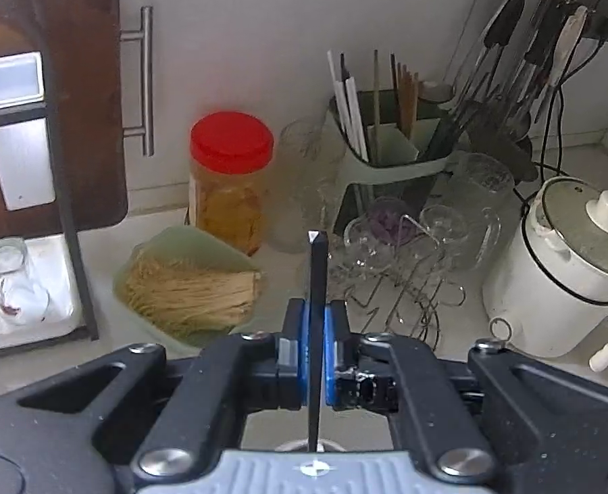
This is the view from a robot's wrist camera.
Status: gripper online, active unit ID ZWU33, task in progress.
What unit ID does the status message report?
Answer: ZWU33
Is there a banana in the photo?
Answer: No, there isn't.
how far between the point at 4,297 and the white cooker at 569,277
[cm]
Answer: approximately 61.0 cm
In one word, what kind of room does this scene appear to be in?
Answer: Kitchen
What's the camera's distance to the point at 78,214? [cm]
Answer: approximately 48.6 cm
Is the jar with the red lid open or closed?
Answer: The jar is closed.
At what distance from the camera does the point at 105,193 appear? [cm]
Answer: approximately 48.9 cm
What distance separates the white cooker at 569,277 from the camera? [cm]
Answer: approximately 50.8 cm
